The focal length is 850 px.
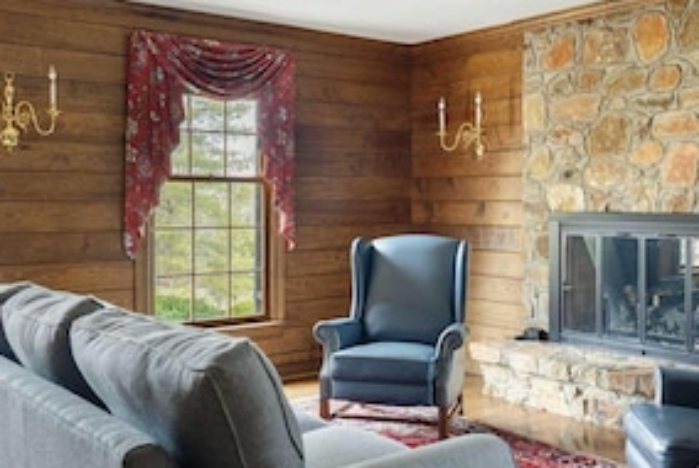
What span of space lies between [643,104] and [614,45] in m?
0.41

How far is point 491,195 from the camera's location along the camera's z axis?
224 inches

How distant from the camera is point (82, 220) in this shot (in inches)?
191

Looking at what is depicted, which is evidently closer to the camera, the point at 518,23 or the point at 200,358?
the point at 200,358

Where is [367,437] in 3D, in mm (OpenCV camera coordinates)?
(55, 592, 2511)

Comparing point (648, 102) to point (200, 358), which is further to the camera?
point (648, 102)

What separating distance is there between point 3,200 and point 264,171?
5.23 feet

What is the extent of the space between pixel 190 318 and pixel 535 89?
8.47 ft

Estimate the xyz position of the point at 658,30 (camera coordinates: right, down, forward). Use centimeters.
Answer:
(170, -112, 463)

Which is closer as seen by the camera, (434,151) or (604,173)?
(604,173)

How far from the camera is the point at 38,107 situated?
15.3 feet

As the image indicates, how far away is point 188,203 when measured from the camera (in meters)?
5.32

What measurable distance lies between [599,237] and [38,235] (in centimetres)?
316

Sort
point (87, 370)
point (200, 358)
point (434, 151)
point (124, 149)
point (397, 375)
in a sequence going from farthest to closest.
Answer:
point (434, 151), point (124, 149), point (397, 375), point (87, 370), point (200, 358)

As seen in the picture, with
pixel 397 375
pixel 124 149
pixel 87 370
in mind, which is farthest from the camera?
pixel 124 149

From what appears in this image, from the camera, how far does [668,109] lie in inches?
181

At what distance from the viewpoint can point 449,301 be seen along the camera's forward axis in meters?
4.73

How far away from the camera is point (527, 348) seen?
497 centimetres

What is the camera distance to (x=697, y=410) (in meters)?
3.16

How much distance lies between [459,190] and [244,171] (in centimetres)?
150

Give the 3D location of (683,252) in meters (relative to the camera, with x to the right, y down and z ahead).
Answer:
(1.78, 0.10, 4.53)

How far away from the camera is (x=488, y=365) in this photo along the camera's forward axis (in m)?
5.13

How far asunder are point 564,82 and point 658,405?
97.8 inches
